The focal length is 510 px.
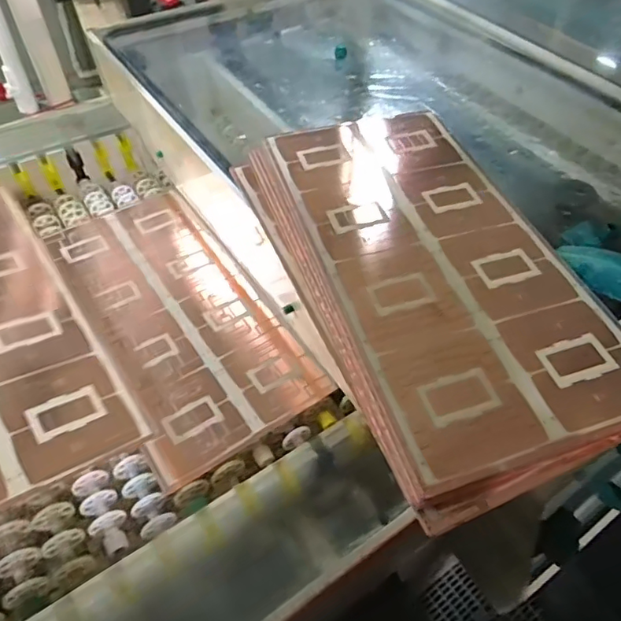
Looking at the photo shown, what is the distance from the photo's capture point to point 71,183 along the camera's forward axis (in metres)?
0.962

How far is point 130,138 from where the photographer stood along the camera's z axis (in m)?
0.998

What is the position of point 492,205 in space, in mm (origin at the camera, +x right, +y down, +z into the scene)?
(211, -121, 584)

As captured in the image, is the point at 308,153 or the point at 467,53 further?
the point at 467,53

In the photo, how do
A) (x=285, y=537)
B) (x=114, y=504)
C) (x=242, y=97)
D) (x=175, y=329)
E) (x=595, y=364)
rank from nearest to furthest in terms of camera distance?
1. (x=595, y=364)
2. (x=285, y=537)
3. (x=114, y=504)
4. (x=175, y=329)
5. (x=242, y=97)

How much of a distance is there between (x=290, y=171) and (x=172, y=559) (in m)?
0.439

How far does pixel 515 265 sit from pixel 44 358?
1.676 ft

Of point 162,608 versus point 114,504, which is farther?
point 114,504

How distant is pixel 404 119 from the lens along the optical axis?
73.3 centimetres

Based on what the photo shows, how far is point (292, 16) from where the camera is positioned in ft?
3.467

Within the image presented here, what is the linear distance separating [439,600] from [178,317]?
110.4 centimetres

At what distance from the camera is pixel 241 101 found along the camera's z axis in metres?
0.890

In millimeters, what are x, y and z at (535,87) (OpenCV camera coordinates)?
(408, -402, 907)

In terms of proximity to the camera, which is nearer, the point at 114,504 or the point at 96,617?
the point at 96,617

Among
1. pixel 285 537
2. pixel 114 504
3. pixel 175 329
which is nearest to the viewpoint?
pixel 285 537

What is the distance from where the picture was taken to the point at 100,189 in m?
0.985

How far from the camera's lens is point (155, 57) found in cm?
105.6

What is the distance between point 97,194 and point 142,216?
0.122 m

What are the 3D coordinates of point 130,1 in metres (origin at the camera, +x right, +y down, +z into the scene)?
(-0.393, -0.678, 1.176)

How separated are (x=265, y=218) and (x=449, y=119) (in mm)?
400

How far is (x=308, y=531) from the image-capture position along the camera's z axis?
0.550 m

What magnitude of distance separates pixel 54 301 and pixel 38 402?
148 mm

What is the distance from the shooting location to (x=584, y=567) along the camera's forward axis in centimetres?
135.6
